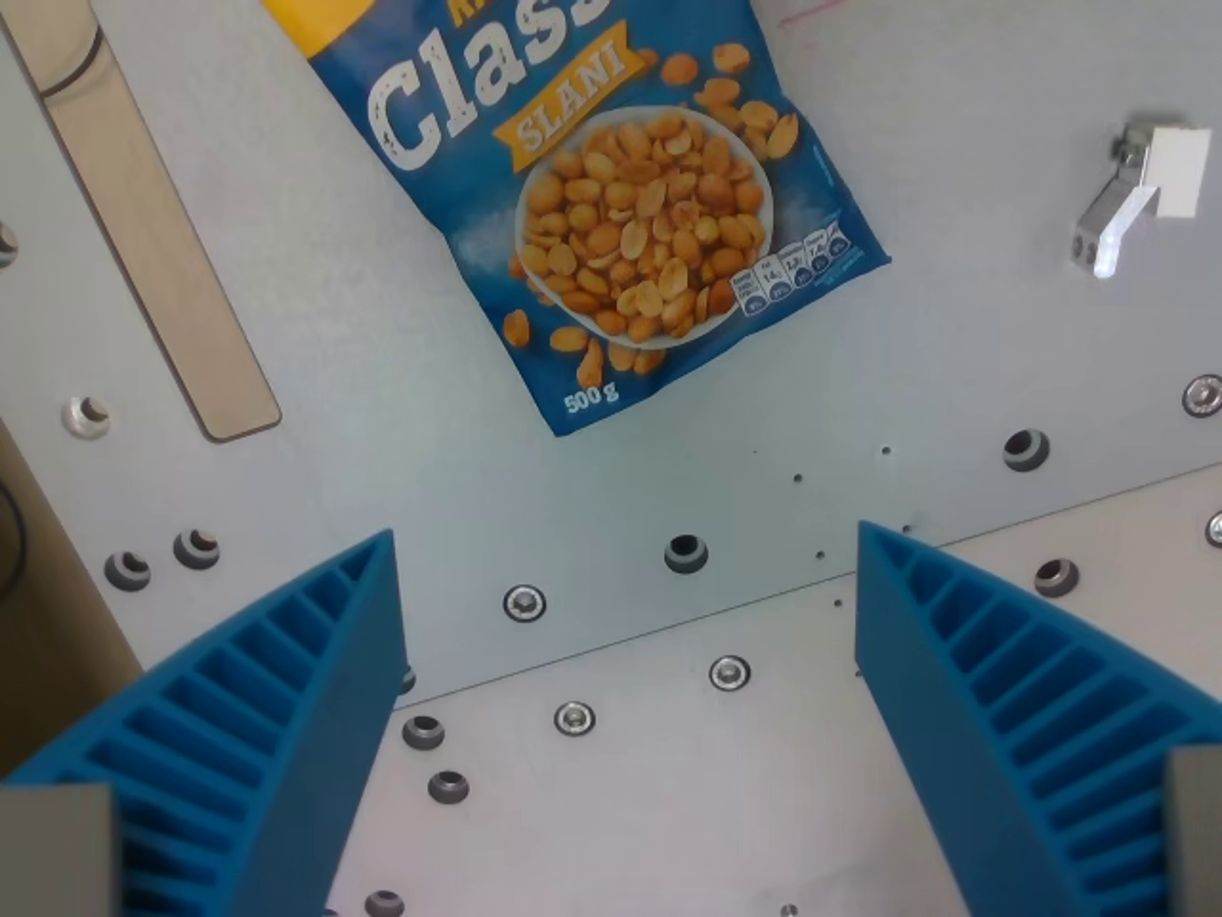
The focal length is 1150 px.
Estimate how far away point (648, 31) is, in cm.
36.2
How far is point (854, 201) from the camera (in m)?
0.393
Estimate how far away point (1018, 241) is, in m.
0.422
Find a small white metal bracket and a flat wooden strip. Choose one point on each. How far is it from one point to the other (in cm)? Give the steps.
Small white metal bracket: pixel (1140, 191), depth ≈ 39.3 cm
Flat wooden strip: pixel (144, 230), depth ≈ 41.3 cm
Offset across the image ≈ 34.5 cm
Depth offset = 41.3 - 39.3 = 2.0 cm
Distance = √(offset across the image² + depth offset²) = √(34.5² + 2.0²) = 34.6 cm
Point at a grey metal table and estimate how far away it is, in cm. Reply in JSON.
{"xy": [382, 421], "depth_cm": 44.7}
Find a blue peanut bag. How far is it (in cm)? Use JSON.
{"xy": [611, 172], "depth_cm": 38.5}
